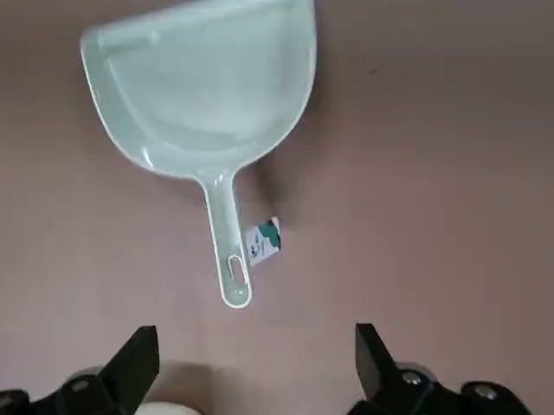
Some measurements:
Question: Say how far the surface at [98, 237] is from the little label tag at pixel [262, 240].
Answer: I get 21.2 cm.

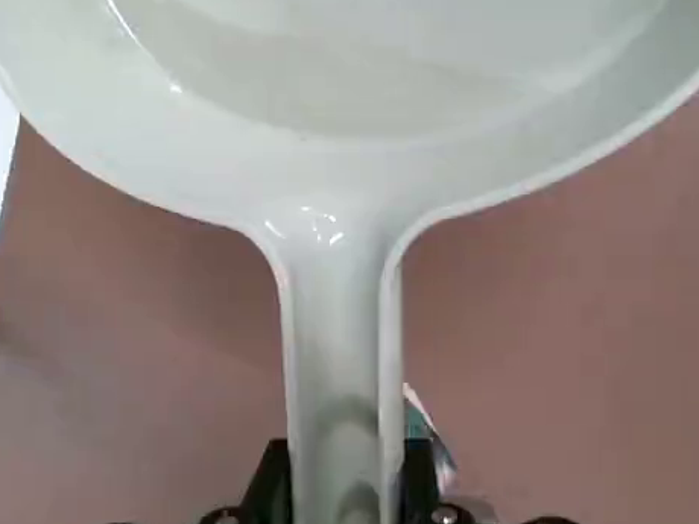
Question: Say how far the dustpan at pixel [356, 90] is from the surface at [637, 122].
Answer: I get 9.3 cm.

